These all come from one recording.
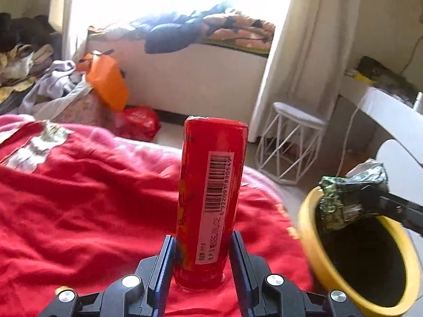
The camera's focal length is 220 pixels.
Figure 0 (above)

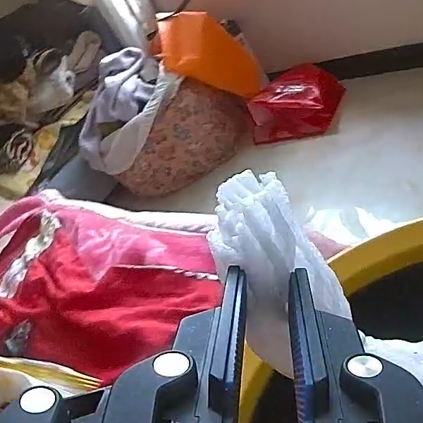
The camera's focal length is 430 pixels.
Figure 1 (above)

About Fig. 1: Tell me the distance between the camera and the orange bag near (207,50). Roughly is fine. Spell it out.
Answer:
One thousand five hundred fifteen millimetres
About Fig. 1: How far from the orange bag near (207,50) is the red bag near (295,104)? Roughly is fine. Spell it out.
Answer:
Three hundred seventy-five millimetres
